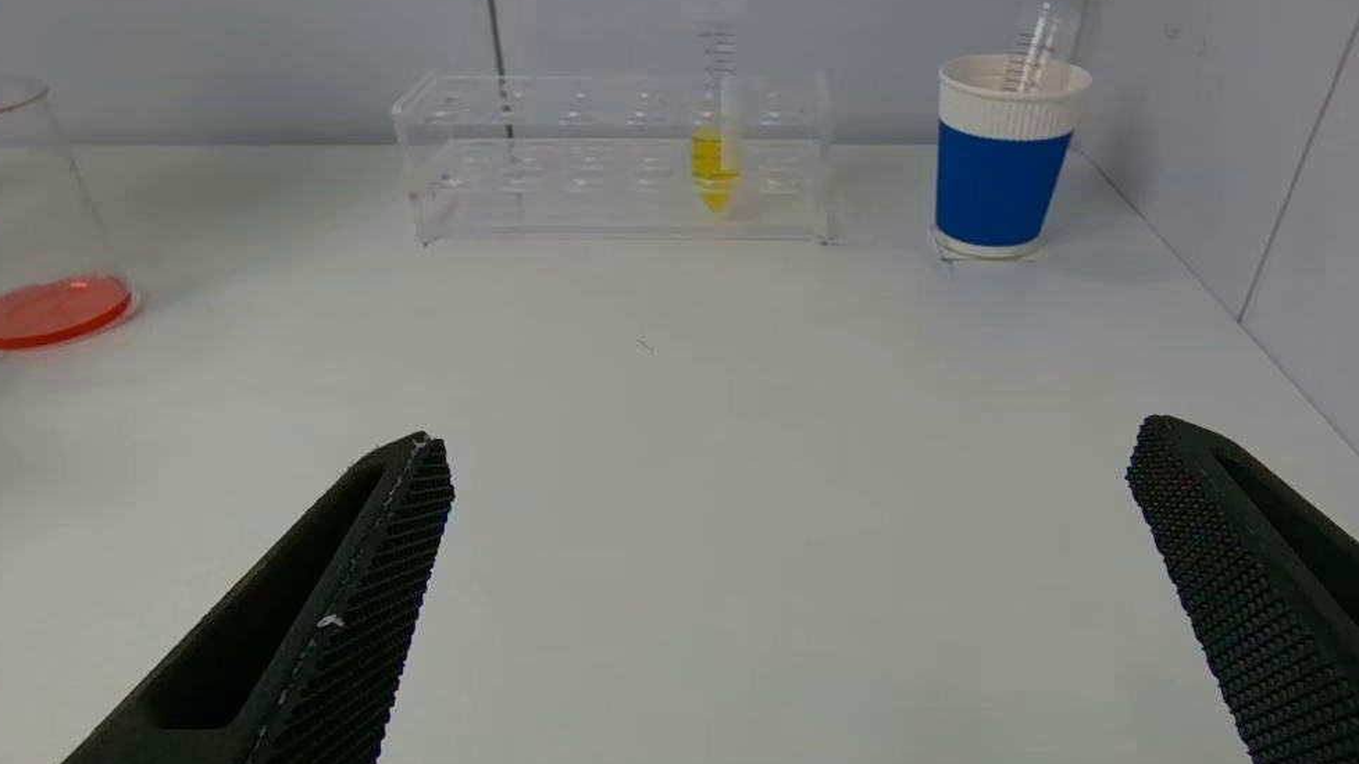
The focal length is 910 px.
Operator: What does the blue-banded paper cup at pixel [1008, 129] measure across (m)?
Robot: Roughly 0.063 m.
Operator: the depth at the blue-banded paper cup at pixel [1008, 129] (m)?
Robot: Estimated at 0.450 m.
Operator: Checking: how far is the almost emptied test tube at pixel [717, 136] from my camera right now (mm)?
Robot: Roughly 493 mm from the viewpoint.
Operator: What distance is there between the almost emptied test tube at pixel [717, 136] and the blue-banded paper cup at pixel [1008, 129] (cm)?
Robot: Approximately 15.2 cm.
